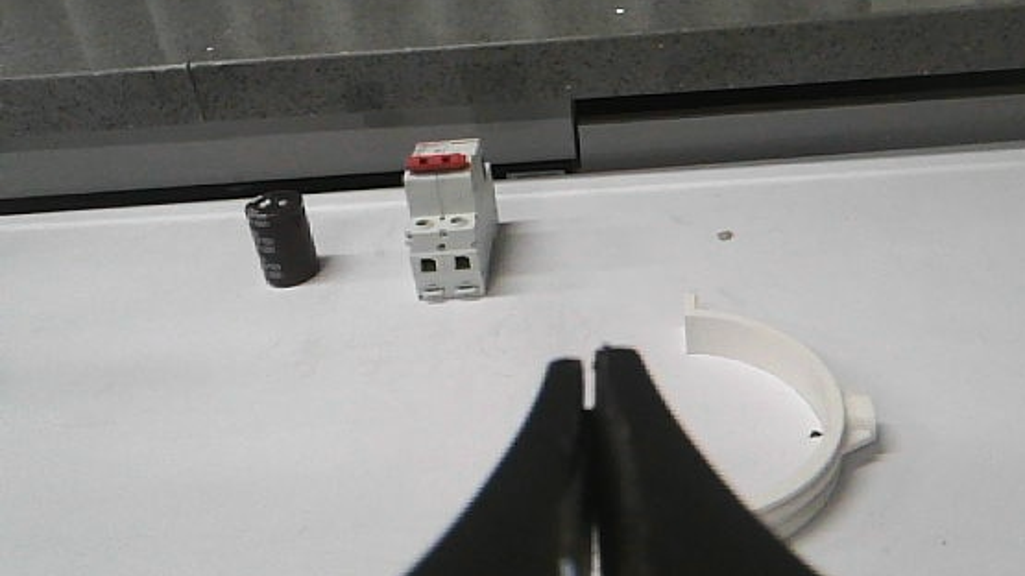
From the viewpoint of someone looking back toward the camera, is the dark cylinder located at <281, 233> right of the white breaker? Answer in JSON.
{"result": "yes"}
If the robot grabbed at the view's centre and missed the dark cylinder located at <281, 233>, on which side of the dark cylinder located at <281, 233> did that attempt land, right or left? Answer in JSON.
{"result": "right"}
